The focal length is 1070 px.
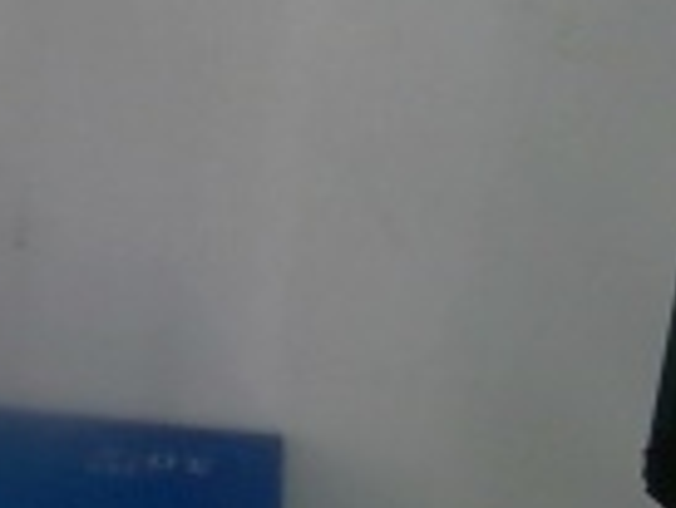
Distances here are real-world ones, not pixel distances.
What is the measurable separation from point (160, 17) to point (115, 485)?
126 mm

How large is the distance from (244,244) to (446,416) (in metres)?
0.076

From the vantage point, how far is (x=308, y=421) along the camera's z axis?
31.8cm

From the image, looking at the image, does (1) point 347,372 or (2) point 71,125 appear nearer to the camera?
(2) point 71,125

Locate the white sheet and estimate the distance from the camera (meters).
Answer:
(165, 76), 0.293 meters

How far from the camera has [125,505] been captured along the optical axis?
26.1 cm

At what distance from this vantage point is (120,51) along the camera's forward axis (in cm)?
29.1

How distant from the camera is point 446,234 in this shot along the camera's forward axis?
1.012 feet

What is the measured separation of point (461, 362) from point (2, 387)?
0.438 ft

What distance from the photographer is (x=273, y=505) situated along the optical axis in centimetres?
27.2

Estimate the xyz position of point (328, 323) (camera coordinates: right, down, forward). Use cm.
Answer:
(-0.4, 1.9, 31.2)

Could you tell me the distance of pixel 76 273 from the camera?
0.999ft

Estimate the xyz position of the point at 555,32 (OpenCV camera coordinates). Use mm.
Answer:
(55, -59, 298)

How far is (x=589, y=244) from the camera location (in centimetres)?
31.2

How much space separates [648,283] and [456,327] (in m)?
0.052

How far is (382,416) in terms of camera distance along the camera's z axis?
31.9 centimetres
